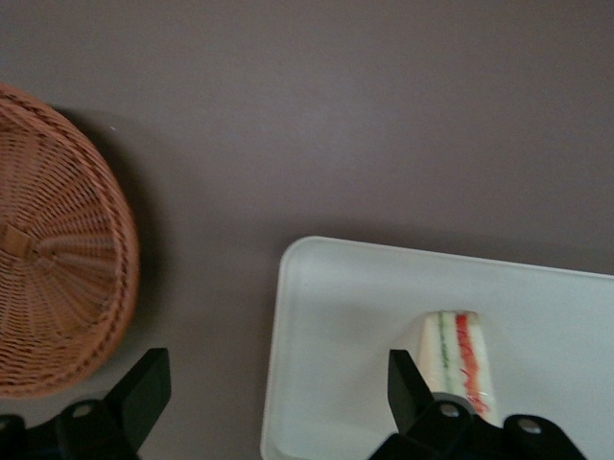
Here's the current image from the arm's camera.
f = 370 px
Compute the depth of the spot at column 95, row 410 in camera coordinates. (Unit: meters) 0.10 meters.
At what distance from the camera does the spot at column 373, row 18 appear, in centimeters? 33 centimeters.
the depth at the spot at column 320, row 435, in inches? 15 inches.
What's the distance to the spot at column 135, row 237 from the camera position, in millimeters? 323 millimeters.
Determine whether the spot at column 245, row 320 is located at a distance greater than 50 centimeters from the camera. No.
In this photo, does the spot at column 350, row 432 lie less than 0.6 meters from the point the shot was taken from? Yes.
